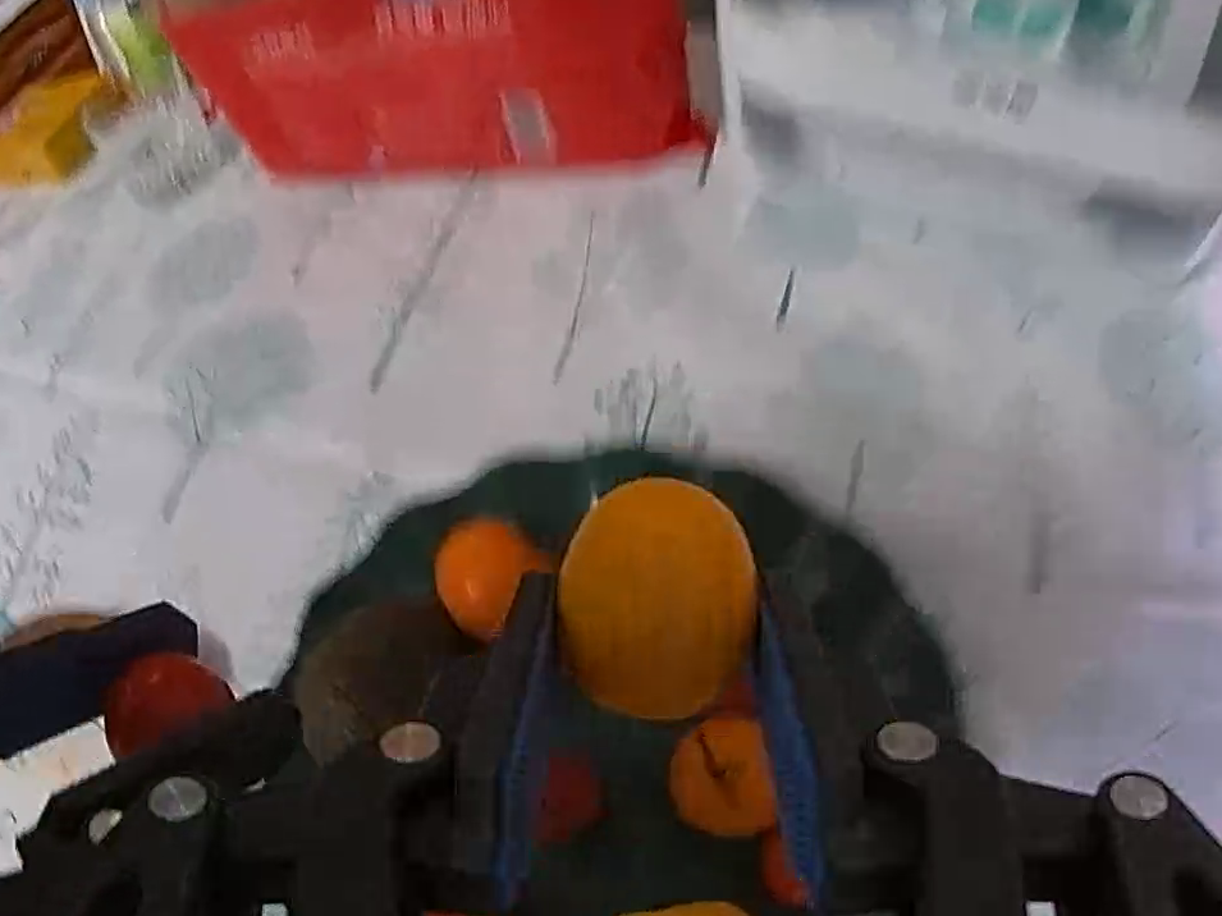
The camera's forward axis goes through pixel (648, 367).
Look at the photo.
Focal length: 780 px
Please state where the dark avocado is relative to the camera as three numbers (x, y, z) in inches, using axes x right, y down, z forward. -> [-3.4, 3.4, 8.5]
